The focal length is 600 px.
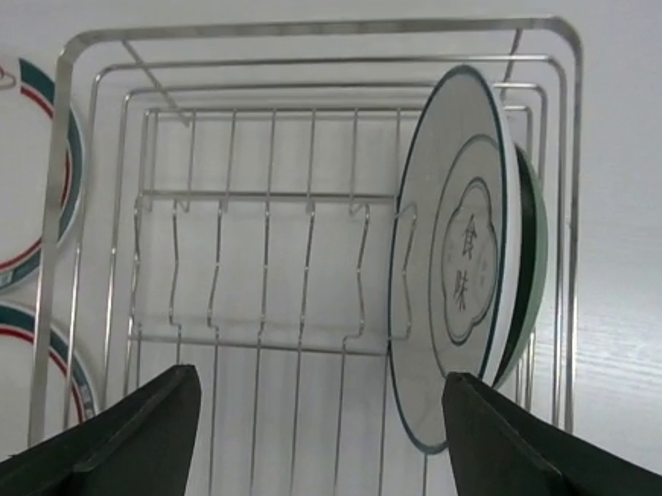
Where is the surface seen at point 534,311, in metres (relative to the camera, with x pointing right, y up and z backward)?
(0.096, -0.030, -0.282)

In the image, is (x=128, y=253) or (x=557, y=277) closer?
(x=557, y=277)

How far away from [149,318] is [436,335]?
233 mm

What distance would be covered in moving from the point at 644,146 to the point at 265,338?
29.8 cm

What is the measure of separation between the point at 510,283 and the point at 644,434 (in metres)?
0.234

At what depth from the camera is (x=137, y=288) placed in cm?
46.4

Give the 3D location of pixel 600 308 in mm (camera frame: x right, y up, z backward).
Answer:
(184, -41, -406)

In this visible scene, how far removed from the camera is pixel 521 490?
88 mm

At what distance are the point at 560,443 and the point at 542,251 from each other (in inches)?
7.75

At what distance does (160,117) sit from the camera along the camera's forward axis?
0.477 meters

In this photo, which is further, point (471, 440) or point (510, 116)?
point (510, 116)

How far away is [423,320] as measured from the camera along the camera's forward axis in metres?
0.360

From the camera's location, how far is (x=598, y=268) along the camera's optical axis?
1.344 ft

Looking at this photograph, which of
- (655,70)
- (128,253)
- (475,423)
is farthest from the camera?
(128,253)

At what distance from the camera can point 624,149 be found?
0.418m

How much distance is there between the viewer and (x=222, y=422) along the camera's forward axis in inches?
17.25

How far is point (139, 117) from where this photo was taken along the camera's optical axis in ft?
1.576

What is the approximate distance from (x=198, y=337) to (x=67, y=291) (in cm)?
11.7

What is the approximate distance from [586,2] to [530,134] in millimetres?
103

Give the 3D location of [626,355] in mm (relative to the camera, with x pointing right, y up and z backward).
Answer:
(200, -73, -399)

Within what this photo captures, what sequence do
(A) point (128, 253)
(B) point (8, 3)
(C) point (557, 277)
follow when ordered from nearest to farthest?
(C) point (557, 277) < (A) point (128, 253) < (B) point (8, 3)

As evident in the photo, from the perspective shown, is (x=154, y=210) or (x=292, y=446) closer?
(x=292, y=446)

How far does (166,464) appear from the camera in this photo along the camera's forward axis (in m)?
0.119
